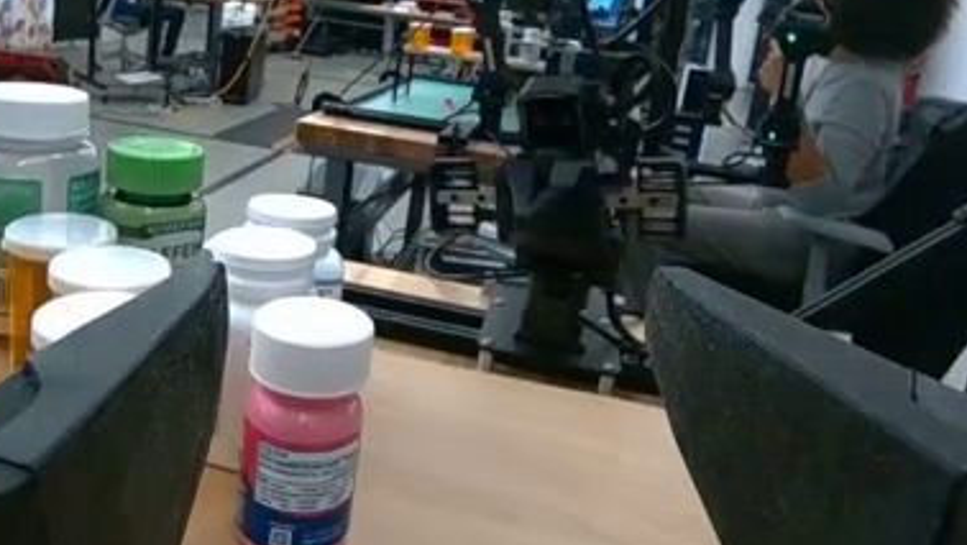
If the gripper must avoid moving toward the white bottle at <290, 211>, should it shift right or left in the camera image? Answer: Right.
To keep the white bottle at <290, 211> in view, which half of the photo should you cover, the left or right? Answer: Right.
